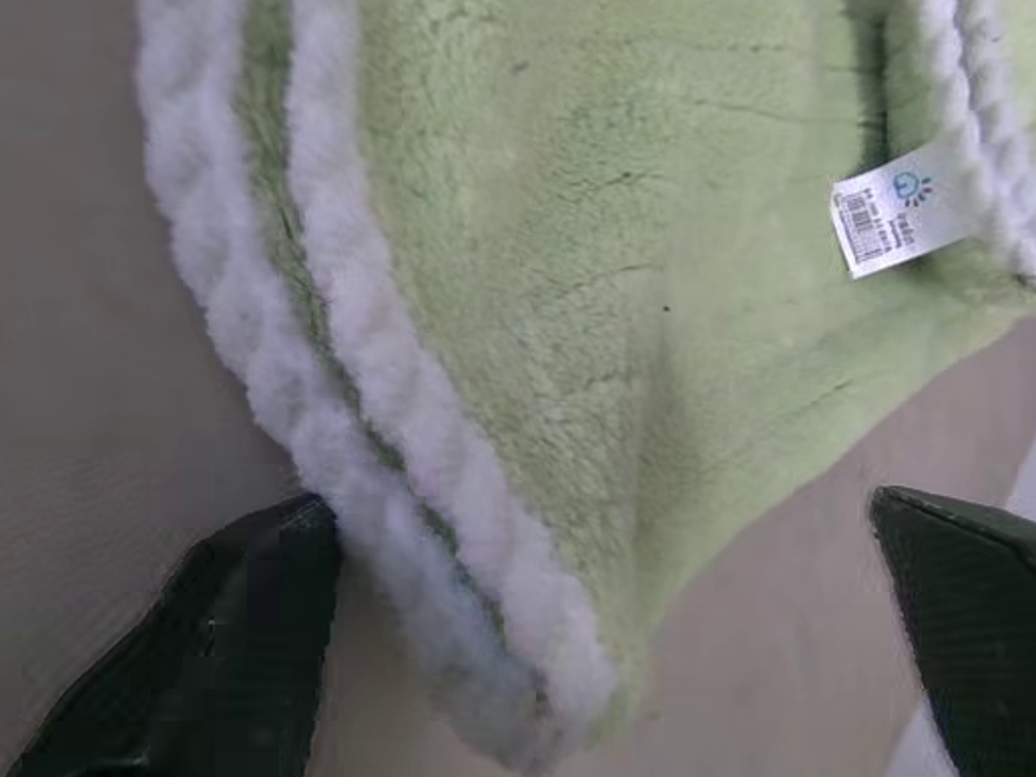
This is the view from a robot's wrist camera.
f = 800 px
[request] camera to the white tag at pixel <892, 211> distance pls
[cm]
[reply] 19.9 centimetres.
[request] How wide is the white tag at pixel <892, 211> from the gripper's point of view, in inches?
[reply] 1.3 inches.
